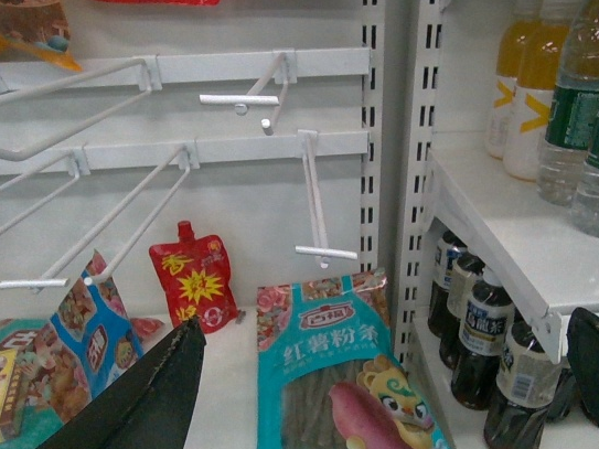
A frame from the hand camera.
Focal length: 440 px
jaw tip to the bottle @ 587,55 distance:
393 mm
